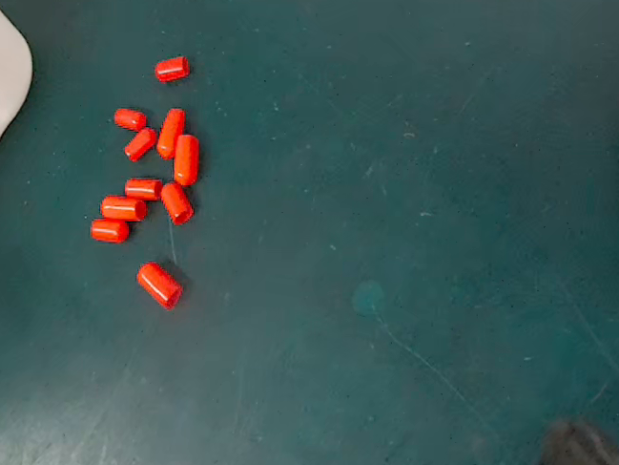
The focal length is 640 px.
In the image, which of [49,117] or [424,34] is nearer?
[424,34]

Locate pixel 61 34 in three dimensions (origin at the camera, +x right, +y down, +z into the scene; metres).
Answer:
(-0.162, -0.120, 0.390)

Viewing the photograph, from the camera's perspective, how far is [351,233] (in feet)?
1.040

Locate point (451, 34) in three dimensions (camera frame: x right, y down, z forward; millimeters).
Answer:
(72, -96, 332)

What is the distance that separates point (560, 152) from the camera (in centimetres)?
30.6

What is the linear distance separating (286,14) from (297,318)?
15.8cm

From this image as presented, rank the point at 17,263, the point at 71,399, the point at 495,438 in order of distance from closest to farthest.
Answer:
1. the point at 495,438
2. the point at 71,399
3. the point at 17,263

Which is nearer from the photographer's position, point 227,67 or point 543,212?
point 543,212

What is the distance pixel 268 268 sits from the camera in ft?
1.053

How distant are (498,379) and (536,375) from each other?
1.4cm

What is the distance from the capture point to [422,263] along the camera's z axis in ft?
1.006

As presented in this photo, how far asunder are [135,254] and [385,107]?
14.8cm

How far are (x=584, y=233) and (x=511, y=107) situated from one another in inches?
2.41

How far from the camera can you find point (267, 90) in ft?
1.135

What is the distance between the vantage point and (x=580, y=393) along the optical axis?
282mm

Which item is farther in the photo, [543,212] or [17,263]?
[17,263]

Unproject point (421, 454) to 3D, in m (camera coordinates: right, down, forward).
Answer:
(0.042, 0.079, 0.287)

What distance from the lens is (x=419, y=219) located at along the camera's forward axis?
31.2 centimetres

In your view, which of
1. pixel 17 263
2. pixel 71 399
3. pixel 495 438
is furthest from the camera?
pixel 17 263

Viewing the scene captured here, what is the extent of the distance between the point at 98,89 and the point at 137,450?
18.9cm

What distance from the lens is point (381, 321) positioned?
0.997ft

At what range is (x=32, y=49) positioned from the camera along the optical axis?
1.285ft

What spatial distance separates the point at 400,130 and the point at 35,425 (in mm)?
226
